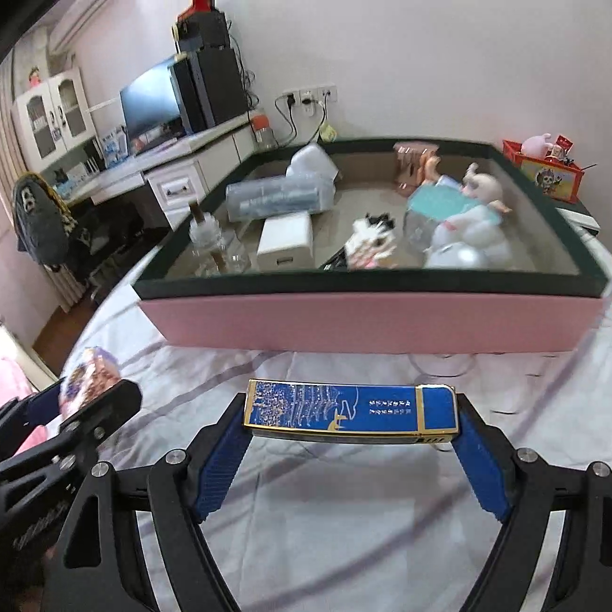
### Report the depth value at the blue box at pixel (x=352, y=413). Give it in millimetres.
~95 mm

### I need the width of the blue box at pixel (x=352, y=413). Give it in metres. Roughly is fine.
~0.02 m

